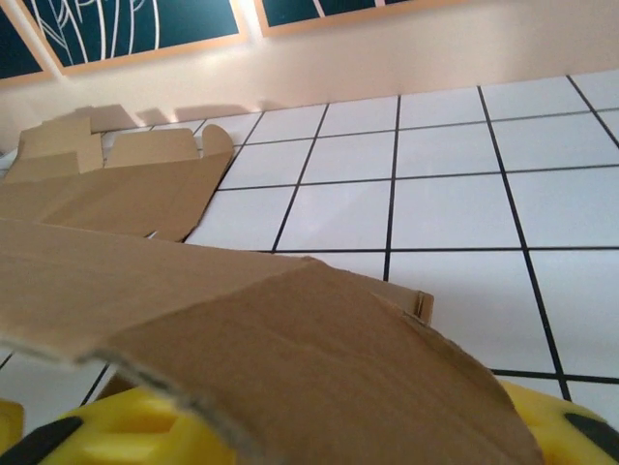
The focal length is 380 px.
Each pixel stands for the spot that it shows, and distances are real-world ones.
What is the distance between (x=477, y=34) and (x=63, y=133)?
612 mm

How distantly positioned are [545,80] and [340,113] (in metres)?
0.25

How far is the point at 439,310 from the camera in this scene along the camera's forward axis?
0.841 feet

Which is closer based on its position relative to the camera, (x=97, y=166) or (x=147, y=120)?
(x=97, y=166)

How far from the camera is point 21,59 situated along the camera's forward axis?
23.72 inches

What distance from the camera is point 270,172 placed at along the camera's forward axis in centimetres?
43.8

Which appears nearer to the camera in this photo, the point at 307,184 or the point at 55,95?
the point at 307,184

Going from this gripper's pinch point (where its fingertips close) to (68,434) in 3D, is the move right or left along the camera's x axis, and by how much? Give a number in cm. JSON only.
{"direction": "left", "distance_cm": 4.0}

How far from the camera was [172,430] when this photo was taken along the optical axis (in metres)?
0.06

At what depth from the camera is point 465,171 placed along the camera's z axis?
362mm

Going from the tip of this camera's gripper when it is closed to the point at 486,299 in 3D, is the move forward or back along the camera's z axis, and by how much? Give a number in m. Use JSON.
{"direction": "forward", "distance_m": 0.162}

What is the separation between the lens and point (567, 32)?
1.414 ft

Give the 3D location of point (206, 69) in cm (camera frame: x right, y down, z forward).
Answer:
(-14.9, -24.2, 55.0)

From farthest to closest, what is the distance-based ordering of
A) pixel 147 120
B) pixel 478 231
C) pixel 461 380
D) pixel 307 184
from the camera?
pixel 147 120
pixel 307 184
pixel 478 231
pixel 461 380

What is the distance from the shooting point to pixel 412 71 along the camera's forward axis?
1.618ft

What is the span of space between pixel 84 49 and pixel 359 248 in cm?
54.0

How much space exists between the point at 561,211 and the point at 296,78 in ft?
1.24

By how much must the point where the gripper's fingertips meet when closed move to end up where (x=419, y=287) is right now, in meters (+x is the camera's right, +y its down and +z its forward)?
(0.077, 0.002, 0.182)

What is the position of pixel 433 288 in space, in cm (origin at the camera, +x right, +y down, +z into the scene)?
(8.9, 3.7, 27.1)

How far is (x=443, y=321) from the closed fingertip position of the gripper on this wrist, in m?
0.18

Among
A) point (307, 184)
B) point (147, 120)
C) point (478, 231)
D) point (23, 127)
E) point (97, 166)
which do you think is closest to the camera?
point (478, 231)

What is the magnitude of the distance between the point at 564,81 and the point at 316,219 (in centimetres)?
35.2

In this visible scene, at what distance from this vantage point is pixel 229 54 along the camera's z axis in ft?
1.74

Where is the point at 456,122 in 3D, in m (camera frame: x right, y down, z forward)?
(0.168, -0.130, 0.433)

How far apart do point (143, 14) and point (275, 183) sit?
0.32m

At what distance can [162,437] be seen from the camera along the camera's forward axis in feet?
0.19

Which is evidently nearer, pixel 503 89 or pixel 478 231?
pixel 478 231
